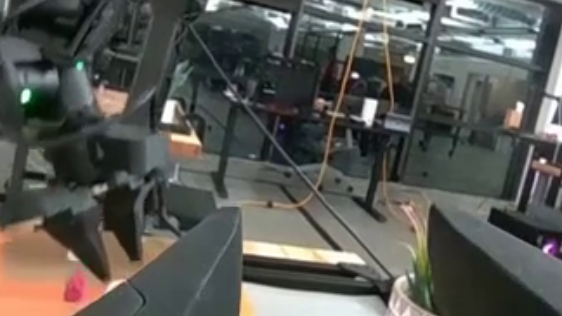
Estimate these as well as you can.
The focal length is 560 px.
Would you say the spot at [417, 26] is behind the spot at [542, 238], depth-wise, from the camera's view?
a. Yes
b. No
a
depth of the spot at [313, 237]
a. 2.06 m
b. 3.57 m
b
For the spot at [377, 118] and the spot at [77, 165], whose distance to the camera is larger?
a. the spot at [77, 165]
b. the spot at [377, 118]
b
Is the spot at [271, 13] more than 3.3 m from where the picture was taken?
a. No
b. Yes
b
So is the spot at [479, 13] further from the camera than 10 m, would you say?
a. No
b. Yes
a
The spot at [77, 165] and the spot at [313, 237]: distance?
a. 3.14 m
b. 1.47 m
a
